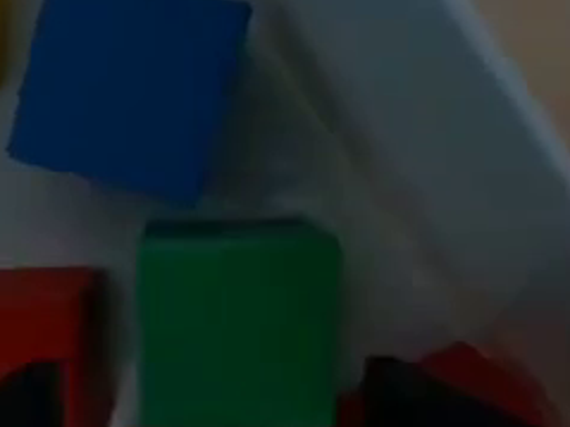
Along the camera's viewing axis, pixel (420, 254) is 152 mm out.
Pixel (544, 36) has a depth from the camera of 151 mm.
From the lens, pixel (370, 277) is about 154 mm away.
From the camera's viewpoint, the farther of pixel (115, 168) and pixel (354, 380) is pixel (354, 380).
